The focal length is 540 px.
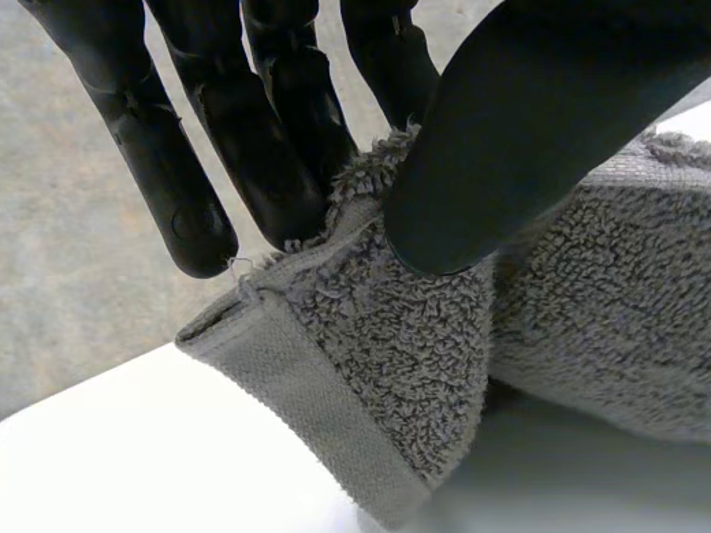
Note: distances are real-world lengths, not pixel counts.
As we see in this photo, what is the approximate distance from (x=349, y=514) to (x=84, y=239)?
19.31 inches

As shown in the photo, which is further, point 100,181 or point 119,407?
point 100,181

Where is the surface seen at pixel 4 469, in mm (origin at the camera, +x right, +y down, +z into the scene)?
(-317, 184, 485)

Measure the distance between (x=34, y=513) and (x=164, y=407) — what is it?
0.12 m

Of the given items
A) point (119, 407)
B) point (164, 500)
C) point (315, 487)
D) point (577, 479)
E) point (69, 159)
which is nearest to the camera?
point (577, 479)

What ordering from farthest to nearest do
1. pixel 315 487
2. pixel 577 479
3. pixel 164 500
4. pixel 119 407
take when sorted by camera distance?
pixel 119 407 → pixel 164 500 → pixel 315 487 → pixel 577 479

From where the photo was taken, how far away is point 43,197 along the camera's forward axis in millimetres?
593

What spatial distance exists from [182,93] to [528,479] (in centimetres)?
54.3

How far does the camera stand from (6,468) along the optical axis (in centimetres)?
48.5

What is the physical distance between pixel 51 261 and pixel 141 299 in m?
0.11

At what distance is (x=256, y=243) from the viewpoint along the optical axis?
2.169 feet

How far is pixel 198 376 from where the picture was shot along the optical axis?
1.707 ft

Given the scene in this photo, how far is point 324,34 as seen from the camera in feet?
2.10

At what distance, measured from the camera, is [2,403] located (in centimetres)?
61.8

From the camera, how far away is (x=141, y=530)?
12.48 inches

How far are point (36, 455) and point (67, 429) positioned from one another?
0.120ft

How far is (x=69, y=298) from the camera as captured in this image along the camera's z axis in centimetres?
61.8

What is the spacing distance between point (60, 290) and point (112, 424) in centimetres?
20.7

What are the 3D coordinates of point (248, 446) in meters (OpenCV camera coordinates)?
(-0.072, 0.121, 0.361)

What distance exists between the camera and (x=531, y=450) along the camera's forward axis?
24.8 cm

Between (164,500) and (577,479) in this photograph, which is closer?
(577,479)

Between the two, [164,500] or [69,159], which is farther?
[69,159]

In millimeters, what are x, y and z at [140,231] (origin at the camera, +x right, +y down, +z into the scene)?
(-251, -41, 626)
